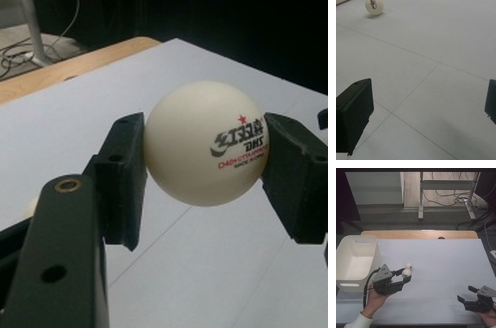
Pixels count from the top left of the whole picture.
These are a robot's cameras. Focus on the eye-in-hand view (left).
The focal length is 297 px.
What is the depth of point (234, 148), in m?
0.097
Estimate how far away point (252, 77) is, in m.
0.543
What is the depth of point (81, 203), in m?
0.069
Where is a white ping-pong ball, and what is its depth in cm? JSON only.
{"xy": [205, 144], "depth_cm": 9.5}
